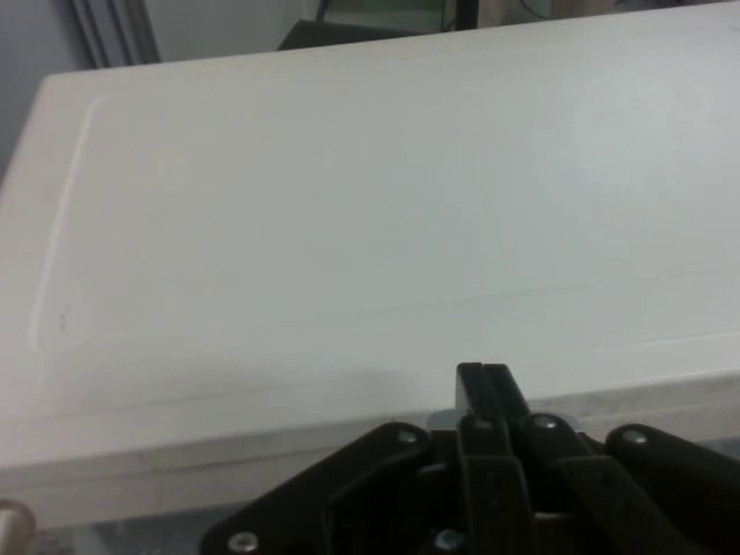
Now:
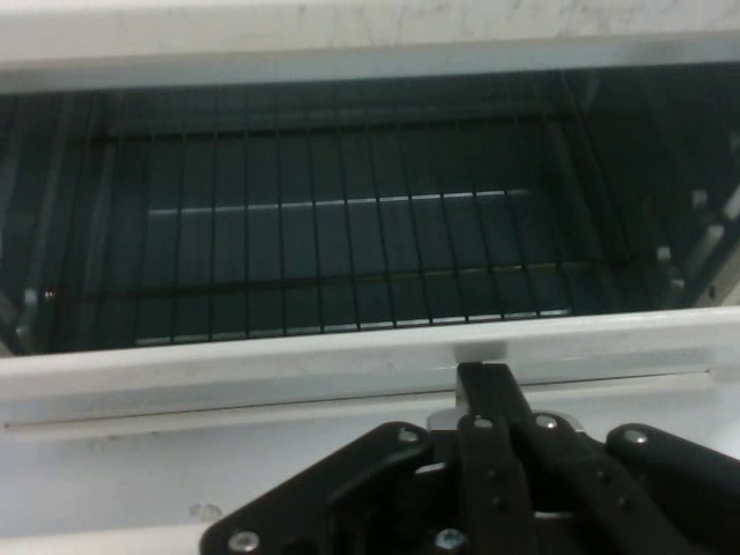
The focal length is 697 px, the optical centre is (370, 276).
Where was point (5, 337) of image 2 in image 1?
out of view
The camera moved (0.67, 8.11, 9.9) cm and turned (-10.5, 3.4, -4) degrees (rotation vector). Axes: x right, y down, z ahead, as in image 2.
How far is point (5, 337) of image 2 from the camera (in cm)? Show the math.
Match in image 1: out of view, so can't triangulate
Estimated depth ~ 33.5 cm
